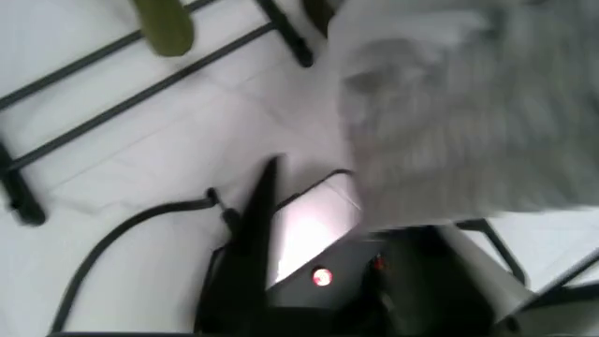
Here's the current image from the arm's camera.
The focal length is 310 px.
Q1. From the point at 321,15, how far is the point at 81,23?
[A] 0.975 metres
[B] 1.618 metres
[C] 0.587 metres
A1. C

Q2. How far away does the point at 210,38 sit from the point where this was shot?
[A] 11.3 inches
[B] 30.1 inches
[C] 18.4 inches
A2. B

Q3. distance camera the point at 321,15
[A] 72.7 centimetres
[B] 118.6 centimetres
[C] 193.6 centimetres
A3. A

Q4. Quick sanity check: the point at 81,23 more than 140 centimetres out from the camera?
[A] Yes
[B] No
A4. B

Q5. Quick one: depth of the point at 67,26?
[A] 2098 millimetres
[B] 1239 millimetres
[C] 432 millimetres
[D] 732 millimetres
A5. D

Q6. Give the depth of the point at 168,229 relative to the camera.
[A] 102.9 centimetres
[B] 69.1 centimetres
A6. B

